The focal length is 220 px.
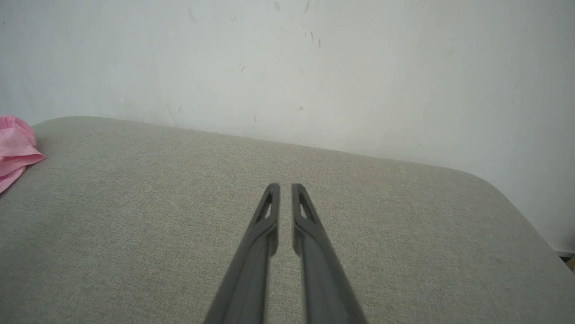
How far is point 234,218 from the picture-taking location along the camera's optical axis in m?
0.280

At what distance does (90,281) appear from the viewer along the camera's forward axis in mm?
211

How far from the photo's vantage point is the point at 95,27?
55.8 cm

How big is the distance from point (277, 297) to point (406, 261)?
0.154m

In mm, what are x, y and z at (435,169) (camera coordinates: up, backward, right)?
(-18, -445, 307)

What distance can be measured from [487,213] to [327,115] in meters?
0.370

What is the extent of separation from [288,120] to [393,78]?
26.7cm

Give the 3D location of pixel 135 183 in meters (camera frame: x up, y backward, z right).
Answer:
(-0.033, -0.319, -0.218)

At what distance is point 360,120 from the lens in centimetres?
55.4

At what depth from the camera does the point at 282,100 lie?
22.35 inches

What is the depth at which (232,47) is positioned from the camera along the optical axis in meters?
0.518

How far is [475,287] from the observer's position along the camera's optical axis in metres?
0.234

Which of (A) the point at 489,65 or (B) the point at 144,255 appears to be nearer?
(B) the point at 144,255

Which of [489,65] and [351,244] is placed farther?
[489,65]

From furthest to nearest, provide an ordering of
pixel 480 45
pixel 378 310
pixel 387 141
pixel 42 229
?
pixel 387 141
pixel 480 45
pixel 42 229
pixel 378 310

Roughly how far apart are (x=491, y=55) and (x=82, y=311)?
28.72 inches

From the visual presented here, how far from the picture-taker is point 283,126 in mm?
608

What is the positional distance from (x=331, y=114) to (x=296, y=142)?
12.5cm

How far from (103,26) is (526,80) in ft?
3.276

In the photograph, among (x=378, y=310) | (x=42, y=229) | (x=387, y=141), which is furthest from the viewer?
(x=387, y=141)

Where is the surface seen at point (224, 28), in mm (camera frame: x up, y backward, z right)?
(301, -498, -137)

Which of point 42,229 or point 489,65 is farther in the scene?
point 489,65

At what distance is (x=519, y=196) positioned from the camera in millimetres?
578
